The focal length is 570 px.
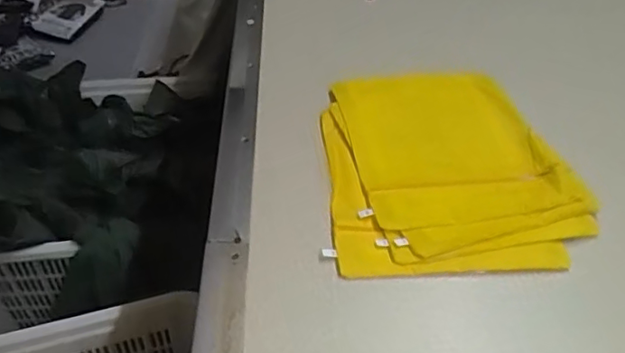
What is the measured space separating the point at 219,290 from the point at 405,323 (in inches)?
7.85

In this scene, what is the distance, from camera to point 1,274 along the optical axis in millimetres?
1184

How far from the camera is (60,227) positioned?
1127mm

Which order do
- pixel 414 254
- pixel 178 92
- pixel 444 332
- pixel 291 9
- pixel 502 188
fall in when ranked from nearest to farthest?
pixel 444 332 → pixel 414 254 → pixel 502 188 → pixel 291 9 → pixel 178 92

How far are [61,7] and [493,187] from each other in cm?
218.2

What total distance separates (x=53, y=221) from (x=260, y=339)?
0.726 m

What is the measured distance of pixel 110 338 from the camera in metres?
1.052

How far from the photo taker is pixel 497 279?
640 millimetres

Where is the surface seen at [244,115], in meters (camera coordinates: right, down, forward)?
(-0.098, -0.088, 0.824)

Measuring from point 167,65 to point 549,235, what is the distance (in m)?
1.879

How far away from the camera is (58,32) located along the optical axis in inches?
86.32

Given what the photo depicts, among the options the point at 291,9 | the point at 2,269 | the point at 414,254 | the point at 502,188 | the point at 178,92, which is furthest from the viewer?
the point at 178,92

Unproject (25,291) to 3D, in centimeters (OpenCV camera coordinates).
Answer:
(-62.0, 24.9, 123.8)

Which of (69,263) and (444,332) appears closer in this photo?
(444,332)

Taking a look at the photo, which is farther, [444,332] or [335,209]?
[335,209]

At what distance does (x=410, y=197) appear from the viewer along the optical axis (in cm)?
70.0

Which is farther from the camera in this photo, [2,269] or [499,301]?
[2,269]

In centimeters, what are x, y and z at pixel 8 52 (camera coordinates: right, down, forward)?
(-106.0, -43.0, 199.6)

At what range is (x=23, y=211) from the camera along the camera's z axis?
110.3 cm

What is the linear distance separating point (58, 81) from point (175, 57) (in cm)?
80.6

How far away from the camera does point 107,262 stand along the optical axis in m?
1.134

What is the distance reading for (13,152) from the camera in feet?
4.146

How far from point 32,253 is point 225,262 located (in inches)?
26.10
